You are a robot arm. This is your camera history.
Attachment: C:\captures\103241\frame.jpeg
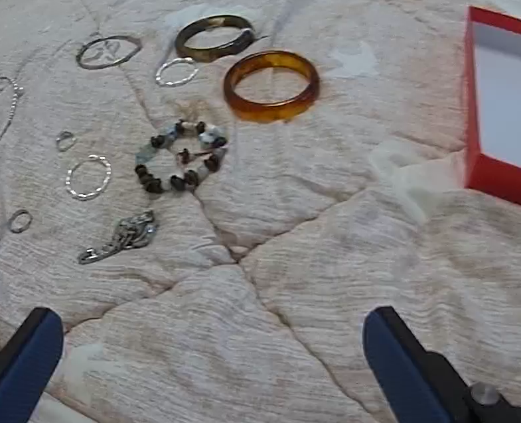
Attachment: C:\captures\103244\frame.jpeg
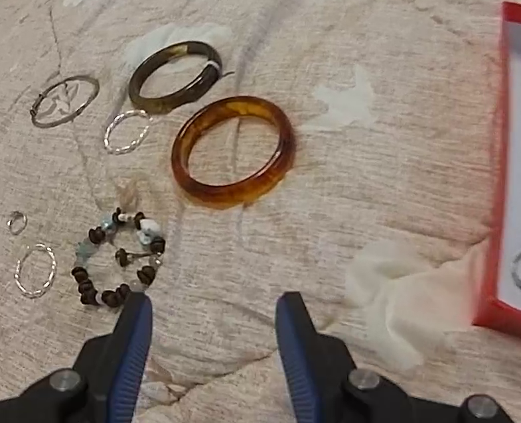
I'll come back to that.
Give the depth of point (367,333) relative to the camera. Point (367,333) is at a depth of 168 mm.
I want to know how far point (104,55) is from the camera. In camera coordinates, point (104,55) has a depth of 347 mm.
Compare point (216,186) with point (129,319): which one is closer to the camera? In the depth comparison of point (216,186) and point (129,319), the closer one is point (129,319).
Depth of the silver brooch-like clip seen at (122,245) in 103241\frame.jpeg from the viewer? The distance between the lens and the silver brooch-like clip seen at (122,245) in 103241\frame.jpeg is 252 mm.
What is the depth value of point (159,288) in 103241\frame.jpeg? The depth of point (159,288) in 103241\frame.jpeg is 230 mm.
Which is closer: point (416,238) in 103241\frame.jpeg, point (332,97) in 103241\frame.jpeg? Of point (416,238) in 103241\frame.jpeg and point (332,97) in 103241\frame.jpeg, the one in front from the camera's view is point (416,238) in 103241\frame.jpeg.
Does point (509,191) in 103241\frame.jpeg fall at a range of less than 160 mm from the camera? No
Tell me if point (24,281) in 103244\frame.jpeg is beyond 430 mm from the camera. No
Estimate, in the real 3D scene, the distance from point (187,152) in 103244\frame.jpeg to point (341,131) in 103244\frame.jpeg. A string stretched from point (187,152) in 103244\frame.jpeg to point (341,131) in 103244\frame.jpeg would measure 96 mm.
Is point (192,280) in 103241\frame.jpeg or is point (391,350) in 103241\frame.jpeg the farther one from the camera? Of the two, point (192,280) in 103241\frame.jpeg and point (391,350) in 103241\frame.jpeg, the farther is point (192,280) in 103241\frame.jpeg.
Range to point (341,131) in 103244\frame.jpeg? From the lens, point (341,131) in 103244\frame.jpeg is about 229 mm away.
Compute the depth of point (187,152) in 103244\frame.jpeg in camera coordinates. Point (187,152) in 103244\frame.jpeg is at a depth of 251 mm.
